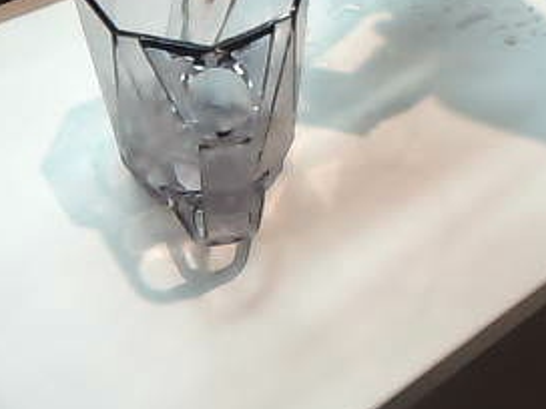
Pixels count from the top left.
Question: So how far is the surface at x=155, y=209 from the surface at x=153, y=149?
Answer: I get 5.0 centimeters.

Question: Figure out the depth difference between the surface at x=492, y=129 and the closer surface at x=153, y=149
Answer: It's 7.0 centimeters deeper.

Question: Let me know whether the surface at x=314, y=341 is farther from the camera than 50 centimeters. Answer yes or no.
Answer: No

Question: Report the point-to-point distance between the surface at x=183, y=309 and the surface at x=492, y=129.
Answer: About 15.6 centimeters.

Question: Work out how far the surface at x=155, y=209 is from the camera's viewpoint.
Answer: Estimated at 37.1 centimeters.

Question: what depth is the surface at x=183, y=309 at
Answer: Looks like 34.6 centimeters.

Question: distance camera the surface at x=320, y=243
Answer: I'd estimate 36.2 centimeters.

